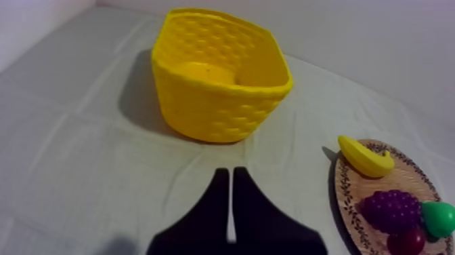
To set a sponge in the same half of the image as the banana, should the robot put it in the right or left half?
(A) right (B) left

A

If this photo were printed as a transparency, would the banana appear on the left or right when viewed face-up?
(A) right (B) left

A

